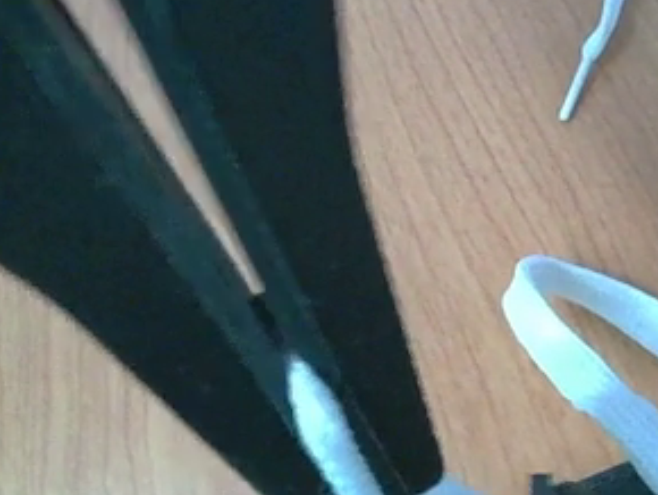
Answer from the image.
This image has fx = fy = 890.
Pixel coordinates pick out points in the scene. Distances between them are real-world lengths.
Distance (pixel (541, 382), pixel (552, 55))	9.5 cm
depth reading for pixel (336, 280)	7.0 cm
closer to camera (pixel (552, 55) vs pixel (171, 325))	Pixel (171, 325)
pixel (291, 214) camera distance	6.6 cm
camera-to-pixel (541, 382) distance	19.5 cm
